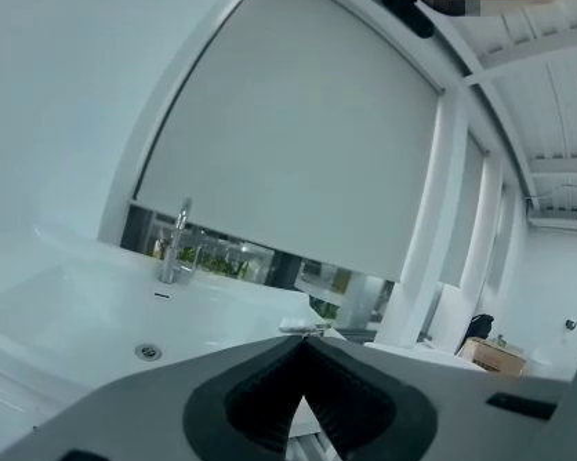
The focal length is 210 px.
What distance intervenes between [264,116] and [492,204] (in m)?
2.26

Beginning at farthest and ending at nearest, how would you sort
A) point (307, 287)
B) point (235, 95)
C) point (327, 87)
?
point (307, 287) > point (327, 87) > point (235, 95)

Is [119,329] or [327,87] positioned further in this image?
[327,87]

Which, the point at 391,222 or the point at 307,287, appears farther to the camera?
the point at 307,287

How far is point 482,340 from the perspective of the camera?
128.0 centimetres

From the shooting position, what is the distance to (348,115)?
0.98 meters

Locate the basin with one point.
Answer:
[64, 298]

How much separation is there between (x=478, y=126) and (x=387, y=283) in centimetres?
175.2

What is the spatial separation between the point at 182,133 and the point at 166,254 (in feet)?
1.60

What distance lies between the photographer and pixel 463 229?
156.2 cm

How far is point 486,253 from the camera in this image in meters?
1.50

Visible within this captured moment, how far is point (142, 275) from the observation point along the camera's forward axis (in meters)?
0.53

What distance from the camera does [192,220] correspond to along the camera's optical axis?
77.9 centimetres

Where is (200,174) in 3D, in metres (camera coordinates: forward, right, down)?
(0.774, -0.343, -0.219)

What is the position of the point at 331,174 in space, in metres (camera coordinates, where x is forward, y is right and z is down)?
(0.983, 0.210, -0.274)

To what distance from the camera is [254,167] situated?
847 millimetres

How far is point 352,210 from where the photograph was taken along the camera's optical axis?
1.05 metres

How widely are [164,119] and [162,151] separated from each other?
12.9cm
